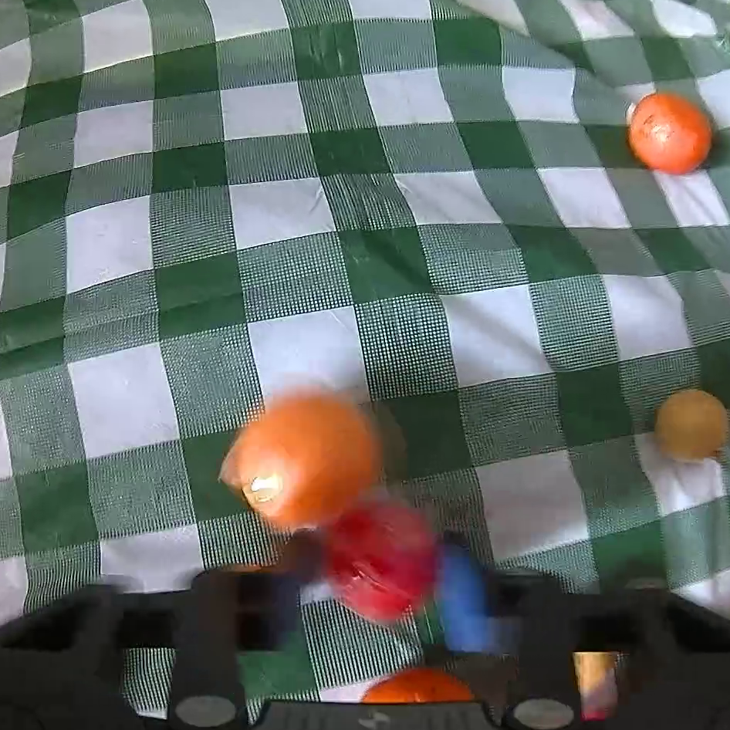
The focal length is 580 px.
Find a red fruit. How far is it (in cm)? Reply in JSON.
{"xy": [380, 550], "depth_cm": 13.5}
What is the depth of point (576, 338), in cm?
18.5
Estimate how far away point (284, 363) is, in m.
0.171
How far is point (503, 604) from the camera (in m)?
0.099
